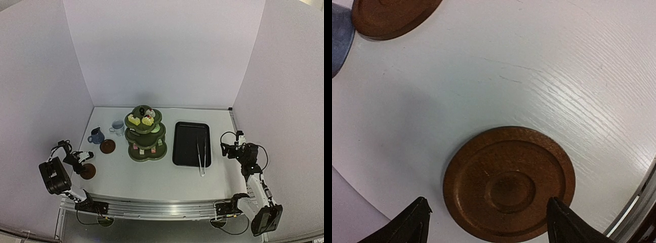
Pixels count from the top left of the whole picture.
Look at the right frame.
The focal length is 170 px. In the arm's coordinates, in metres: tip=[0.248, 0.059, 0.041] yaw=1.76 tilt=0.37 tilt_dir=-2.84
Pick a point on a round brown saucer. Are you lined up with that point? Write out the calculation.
Round brown saucer: pixel (509, 182)
Going straight down, the gripper lands at: (491, 180)
Offset right in the picture ≈ 0.014 m
Offset up in the picture ≈ -0.002 m
Picture right, in the arm's axes = (cos(yaw), sin(yaw)) = (cos(1.76), sin(1.76)) = (-0.188, 0.982)
Picture up, in the arm's axes = (-sin(yaw), cos(yaw)) = (-0.982, -0.188)
Move = offset right · picture right + offset up · picture up = 0.014 · (-0.188, 0.982) + (-0.002) · (-0.982, -0.188) = (-0.001, 0.014) m
Target = tip + move = (0.248, 0.059) + (-0.001, 0.014) = (0.247, 0.073) m
Length of the move = √((-0.001)² + 0.014²) = 0.014 m
Lined up (within 0.02 m)? 0.014 < 0.02, so yes
